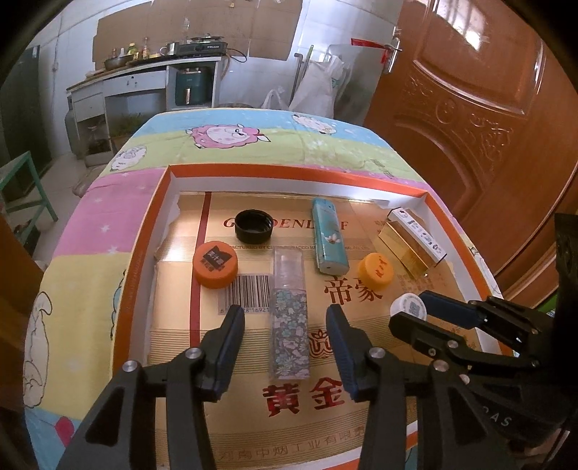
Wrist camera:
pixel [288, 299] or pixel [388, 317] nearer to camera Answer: pixel [288, 299]
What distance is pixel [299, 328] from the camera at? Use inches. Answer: 4.4
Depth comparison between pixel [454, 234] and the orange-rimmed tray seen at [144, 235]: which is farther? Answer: pixel [454, 234]
